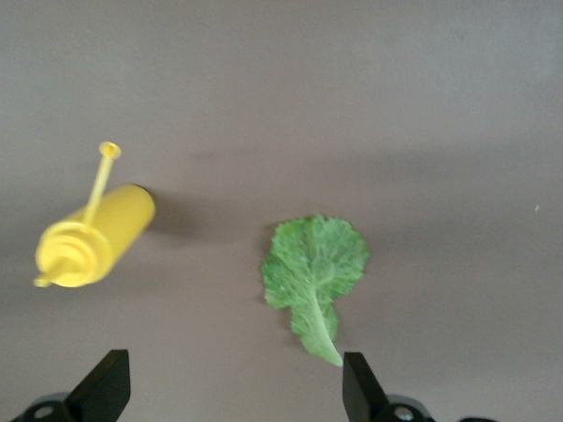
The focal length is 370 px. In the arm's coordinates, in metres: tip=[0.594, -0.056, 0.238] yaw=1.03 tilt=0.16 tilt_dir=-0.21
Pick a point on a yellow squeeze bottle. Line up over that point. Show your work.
Yellow squeeze bottle: pixel (79, 249)
Spot straight below the gripper: (239, 224)
Gap right in the image ≈ -0.104 m
Gap up in the image ≈ 0.025 m (measured in the arm's xy plane; from this camera angle, the point appears below the landing spot)
Image right, in the arm's axes = (cos(yaw), sin(yaw)) = (cos(1.03), sin(1.03)) = (0.515, 0.857)
Image up, in the arm's axes = (-sin(yaw), cos(yaw)) = (-0.857, 0.515)
Move = gap right × image right + gap up × image up = -0.104 × (0.515, 0.857) + 0.025 × (-0.857, 0.515) = (-0.075, -0.076) m
Goal = tip + move = (0.594, -0.056) + (-0.075, -0.076) = (0.519, -0.132) m
Length of the move = √((-0.075)² + (-0.076)²) = 0.107 m
Lined up already (within 0.02 m)? 0.107 ≥ 0.02, so no
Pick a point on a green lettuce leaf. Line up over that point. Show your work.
Green lettuce leaf: pixel (316, 258)
Spot straight below the gripper: (239, 224)
Gap right in the image ≈ 0.081 m
Gap up in the image ≈ -0.036 m
Image right, in the arm's axes = (cos(yaw), sin(yaw)) = (cos(1.03), sin(1.03)) = (0.515, 0.857)
Image up, in the arm's axes = (-sin(yaw), cos(yaw)) = (-0.857, 0.515)
Move = gap right × image right + gap up × image up = 0.081 × (0.515, 0.857) + (-0.036) × (-0.857, 0.515) = (0.073, 0.051) m
Goal = tip + move = (0.594, -0.056) + (0.073, 0.051) = (0.667, -0.005) m
Length of the move = √(0.073² + 0.051²) = 0.089 m
Lined up already (within 0.02 m)? 0.089 ≥ 0.02, so no
